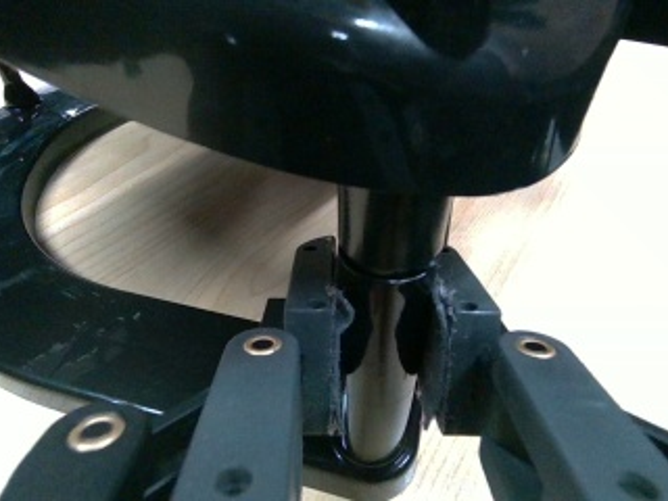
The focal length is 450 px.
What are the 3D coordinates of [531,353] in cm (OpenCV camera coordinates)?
(3.1, 1.6, 7.2)

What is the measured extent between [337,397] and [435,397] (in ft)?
0.059

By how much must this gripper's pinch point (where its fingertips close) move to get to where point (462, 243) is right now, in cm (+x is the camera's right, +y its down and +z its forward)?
(4.4, -0.9, 7.3)

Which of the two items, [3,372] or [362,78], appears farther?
[3,372]

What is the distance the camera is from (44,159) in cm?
21.4

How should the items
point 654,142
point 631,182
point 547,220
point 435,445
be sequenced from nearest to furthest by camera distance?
1. point 435,445
2. point 547,220
3. point 631,182
4. point 654,142

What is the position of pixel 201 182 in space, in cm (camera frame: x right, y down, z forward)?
(-6.4, -3.3, 21.6)

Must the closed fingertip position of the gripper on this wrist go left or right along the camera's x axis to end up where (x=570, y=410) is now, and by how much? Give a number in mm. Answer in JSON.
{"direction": "right", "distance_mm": 22}

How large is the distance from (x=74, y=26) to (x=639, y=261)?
19.9cm

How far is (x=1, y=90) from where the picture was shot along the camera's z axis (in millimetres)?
293

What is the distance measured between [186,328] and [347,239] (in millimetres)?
87

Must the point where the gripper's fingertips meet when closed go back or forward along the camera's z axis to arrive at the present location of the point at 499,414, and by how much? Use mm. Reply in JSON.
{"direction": "back", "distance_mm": 39}

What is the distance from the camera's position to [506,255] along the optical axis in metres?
0.180

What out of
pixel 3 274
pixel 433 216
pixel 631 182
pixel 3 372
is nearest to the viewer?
pixel 433 216

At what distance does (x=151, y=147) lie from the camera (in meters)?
0.240

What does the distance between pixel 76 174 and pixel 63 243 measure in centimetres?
5.3

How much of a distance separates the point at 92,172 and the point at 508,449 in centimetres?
22.2

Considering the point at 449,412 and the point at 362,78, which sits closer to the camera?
the point at 362,78

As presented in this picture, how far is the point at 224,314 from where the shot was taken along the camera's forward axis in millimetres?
152

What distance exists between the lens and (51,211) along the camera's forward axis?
19.8cm

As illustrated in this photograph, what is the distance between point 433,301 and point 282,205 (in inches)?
5.10

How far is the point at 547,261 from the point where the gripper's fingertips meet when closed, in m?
0.099

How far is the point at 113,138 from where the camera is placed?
0.245 m

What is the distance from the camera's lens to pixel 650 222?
0.196 m

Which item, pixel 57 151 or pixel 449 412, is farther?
pixel 57 151

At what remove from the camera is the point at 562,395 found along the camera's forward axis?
0.062 metres

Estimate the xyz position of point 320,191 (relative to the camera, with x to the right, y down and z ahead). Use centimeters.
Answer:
(-0.6, -2.8, 21.2)
